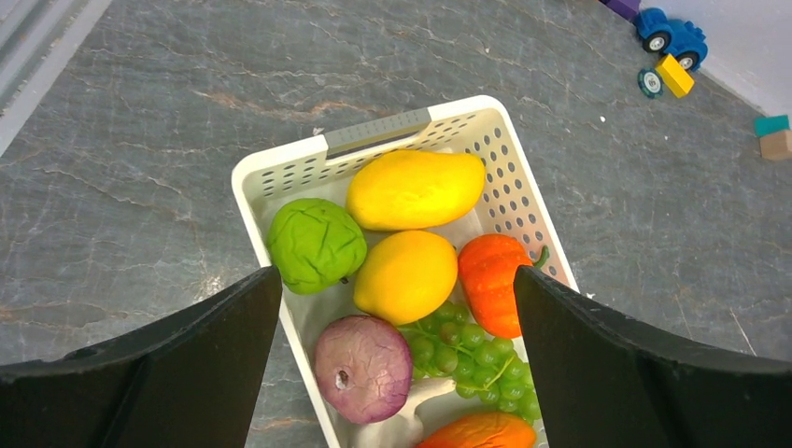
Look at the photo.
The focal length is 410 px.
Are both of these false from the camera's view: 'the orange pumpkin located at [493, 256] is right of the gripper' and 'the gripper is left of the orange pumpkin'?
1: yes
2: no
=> 2
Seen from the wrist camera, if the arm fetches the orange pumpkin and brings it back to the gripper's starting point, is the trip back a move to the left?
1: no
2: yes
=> 2
